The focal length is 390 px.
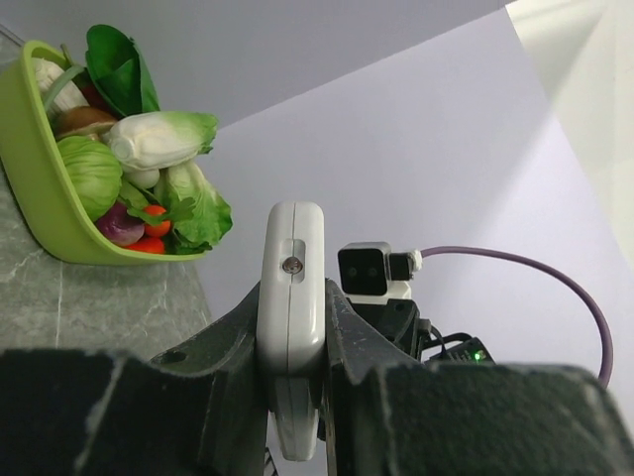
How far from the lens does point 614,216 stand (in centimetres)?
86.0

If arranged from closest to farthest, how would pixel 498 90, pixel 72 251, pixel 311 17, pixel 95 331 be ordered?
pixel 72 251 → pixel 95 331 → pixel 311 17 → pixel 498 90

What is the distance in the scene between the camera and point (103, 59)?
0.515 m

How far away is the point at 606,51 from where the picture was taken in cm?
91.4

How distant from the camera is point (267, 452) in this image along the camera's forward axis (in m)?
0.806

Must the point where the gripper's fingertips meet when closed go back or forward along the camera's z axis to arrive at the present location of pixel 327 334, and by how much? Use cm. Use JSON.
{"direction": "back", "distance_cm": 5.1}

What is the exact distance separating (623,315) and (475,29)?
0.711 m

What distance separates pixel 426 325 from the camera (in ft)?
0.939

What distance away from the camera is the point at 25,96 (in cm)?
40.2

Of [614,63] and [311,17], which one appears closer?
[311,17]

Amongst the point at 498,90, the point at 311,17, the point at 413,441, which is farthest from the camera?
the point at 498,90

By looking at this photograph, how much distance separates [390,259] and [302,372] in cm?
23.9

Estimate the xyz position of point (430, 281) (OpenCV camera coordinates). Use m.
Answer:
(0.245, 0.087, 0.827)

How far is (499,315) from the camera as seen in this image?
80.5 centimetres

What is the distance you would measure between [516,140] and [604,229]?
0.867ft

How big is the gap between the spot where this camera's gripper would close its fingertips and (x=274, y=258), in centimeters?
4.8

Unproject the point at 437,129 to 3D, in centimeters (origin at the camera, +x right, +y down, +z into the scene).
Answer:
(27.7, -25.2, 87.9)

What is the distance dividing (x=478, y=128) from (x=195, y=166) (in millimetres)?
623

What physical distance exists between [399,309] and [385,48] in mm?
780

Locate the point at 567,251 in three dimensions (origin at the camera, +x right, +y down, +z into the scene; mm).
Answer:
(534, 23, 815)

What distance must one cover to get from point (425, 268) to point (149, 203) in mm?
558

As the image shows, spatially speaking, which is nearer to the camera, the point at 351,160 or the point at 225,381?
the point at 225,381

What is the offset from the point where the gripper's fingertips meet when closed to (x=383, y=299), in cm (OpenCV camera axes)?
(6.2, 3.1, 16.9)

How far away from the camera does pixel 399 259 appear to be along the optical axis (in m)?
0.321

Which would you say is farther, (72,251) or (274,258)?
(72,251)

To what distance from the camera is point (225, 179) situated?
0.909m

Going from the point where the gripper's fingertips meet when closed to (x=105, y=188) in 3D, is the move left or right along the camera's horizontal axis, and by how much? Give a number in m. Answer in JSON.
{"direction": "left", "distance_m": 0.231}
